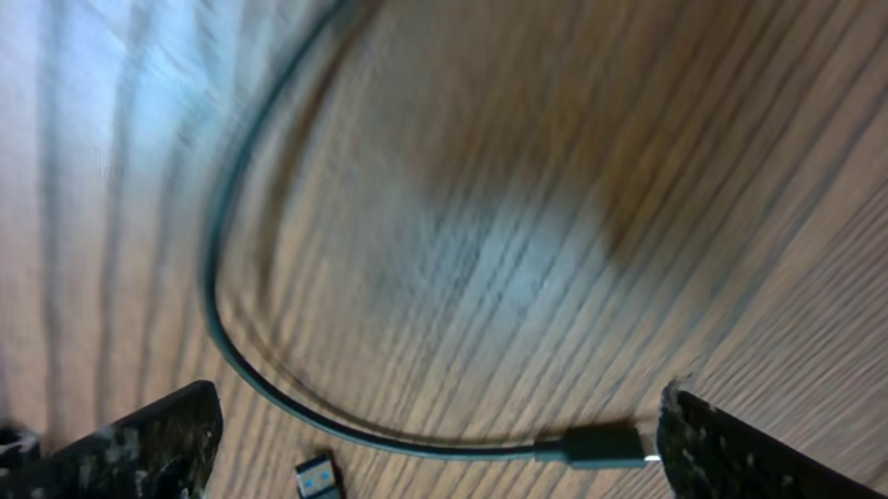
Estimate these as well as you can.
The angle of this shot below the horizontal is 61 degrees.
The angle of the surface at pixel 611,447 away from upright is 39 degrees.
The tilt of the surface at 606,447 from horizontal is 52 degrees.
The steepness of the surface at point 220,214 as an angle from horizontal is 0 degrees.
